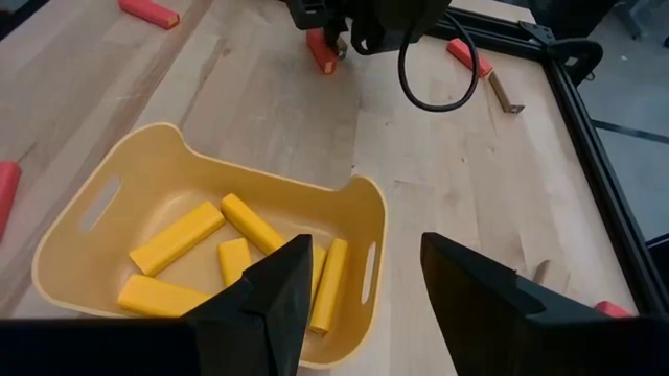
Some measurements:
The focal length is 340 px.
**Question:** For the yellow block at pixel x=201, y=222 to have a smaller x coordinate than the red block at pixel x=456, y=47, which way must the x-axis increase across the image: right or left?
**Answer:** right

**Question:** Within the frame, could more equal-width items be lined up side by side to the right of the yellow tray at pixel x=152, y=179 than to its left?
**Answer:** yes

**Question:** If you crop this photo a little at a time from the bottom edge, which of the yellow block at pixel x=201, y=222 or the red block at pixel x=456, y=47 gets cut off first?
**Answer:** the yellow block

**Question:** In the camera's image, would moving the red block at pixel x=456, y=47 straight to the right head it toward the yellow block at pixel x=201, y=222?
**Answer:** no

